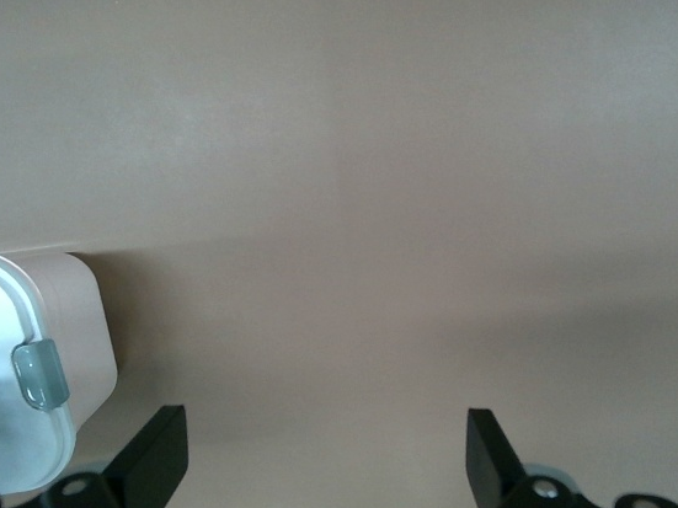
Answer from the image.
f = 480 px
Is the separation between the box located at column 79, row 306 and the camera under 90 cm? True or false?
True.
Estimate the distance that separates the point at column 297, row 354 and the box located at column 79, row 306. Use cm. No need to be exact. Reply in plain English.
The actual distance between the point at column 297, row 354 and the box located at column 79, row 306 is close to 25 cm.
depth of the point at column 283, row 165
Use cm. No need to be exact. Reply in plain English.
The point at column 283, row 165 sits 55 cm from the camera.
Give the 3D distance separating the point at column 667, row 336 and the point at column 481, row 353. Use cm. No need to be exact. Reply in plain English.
The vector from the point at column 667, row 336 to the point at column 481, row 353 has a length of 22 cm.
